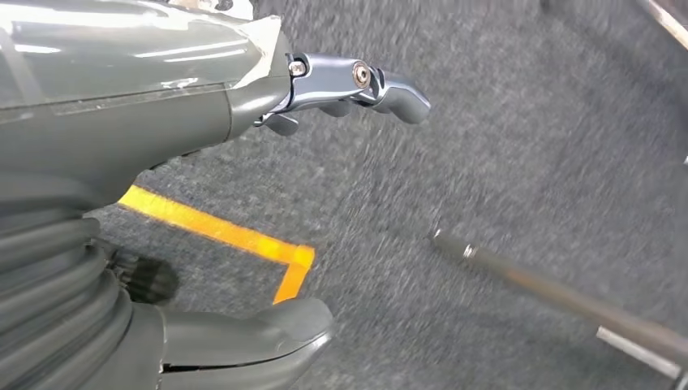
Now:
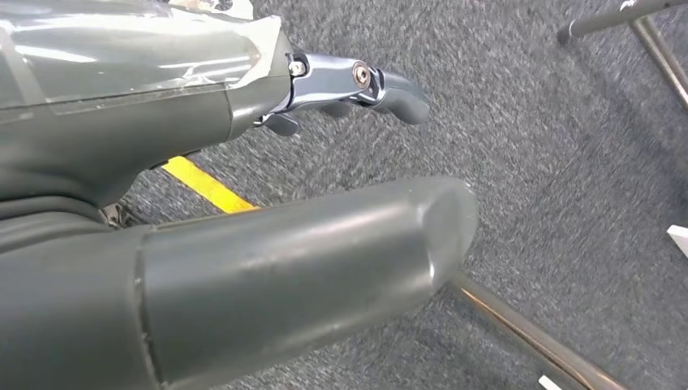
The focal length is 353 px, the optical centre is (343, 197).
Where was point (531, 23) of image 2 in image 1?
out of view
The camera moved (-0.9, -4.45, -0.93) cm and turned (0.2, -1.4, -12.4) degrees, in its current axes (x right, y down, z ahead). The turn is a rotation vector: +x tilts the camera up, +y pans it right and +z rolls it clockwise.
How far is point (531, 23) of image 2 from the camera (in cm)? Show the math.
In image 1: out of view, so can't triangulate
Estimated depth ~ 67.7 cm
